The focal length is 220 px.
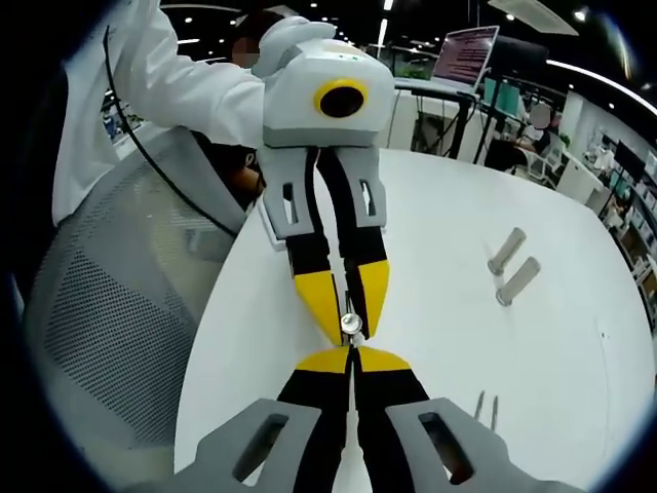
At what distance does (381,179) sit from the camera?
360 millimetres

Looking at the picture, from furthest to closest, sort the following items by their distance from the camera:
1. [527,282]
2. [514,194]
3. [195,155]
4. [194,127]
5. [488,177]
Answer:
[488,177] → [514,194] → [195,155] → [194,127] → [527,282]

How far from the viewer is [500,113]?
42.01 inches

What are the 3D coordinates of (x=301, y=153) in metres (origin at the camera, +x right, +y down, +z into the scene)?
(-0.025, -0.061, 0.125)

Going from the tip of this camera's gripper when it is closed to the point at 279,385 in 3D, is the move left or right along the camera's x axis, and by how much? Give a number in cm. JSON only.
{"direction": "left", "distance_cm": 5.4}

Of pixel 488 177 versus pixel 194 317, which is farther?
pixel 488 177

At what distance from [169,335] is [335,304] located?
20.4 cm

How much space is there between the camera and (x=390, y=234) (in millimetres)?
267

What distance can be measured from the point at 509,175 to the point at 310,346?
2.081ft

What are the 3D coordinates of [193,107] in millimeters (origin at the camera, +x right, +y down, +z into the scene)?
(-170, -165, 164)

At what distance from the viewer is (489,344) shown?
16.7 cm

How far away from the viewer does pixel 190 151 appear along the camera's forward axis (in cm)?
19.8

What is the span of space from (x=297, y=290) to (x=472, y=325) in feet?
0.584

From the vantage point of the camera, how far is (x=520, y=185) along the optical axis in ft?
1.360

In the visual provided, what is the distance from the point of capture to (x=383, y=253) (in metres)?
0.131

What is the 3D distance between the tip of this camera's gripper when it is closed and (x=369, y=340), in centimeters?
5.7

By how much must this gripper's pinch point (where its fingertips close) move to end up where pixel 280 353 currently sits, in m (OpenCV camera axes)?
(-0.056, 0.025, 0.041)

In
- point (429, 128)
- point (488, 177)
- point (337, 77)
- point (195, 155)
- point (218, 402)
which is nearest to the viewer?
point (337, 77)

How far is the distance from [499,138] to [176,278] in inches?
98.08

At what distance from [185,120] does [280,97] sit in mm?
198

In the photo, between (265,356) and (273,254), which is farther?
(273,254)

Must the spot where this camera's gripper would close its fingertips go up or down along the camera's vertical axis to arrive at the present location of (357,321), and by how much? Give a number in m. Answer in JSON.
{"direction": "up", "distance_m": 0.020}

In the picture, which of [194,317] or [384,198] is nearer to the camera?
[384,198]

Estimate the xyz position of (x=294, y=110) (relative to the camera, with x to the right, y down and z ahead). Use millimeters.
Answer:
(-24, -71, 92)

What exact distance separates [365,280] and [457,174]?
0.406 metres

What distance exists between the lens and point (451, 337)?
17.6 cm

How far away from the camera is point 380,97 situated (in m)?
0.091
